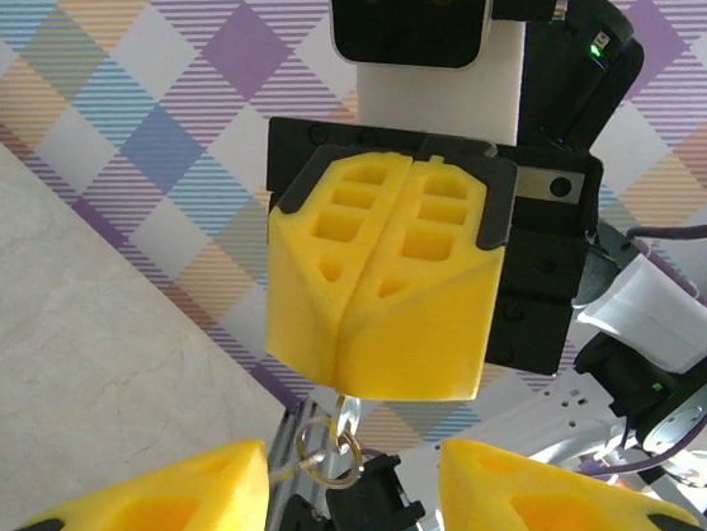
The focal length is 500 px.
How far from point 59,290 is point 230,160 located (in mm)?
283

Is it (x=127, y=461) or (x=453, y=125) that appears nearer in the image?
(x=453, y=125)

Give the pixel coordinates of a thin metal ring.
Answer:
(329, 455)

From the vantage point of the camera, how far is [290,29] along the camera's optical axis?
25.58 inches

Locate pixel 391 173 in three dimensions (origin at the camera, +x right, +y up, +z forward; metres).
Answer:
(0.009, 0.022, 0.120)

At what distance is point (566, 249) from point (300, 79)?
58.5 cm

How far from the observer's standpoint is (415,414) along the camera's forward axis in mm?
756

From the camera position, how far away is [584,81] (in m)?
0.196

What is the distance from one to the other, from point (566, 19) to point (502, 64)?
2.80 inches

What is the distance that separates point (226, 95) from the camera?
2.202ft

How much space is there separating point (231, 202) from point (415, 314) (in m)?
0.649

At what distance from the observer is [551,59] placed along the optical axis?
19.3cm

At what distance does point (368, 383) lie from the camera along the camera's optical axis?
87 millimetres

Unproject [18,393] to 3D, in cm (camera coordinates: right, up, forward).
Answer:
(-26.4, -10.1, 38.4)

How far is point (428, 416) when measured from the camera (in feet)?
2.473

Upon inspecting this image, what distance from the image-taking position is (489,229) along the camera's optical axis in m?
0.102

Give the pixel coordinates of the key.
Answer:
[348, 414]

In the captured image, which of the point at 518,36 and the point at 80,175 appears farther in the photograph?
the point at 80,175

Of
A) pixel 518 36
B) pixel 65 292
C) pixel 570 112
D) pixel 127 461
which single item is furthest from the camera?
pixel 65 292
